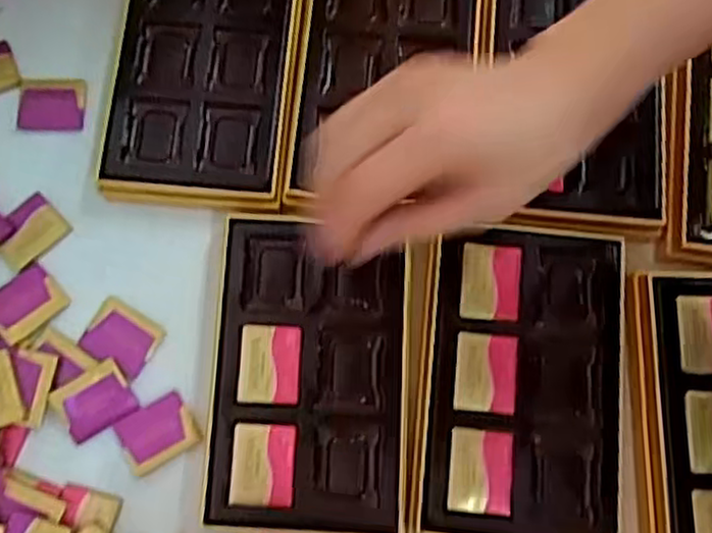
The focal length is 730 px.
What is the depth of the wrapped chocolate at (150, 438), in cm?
39.8
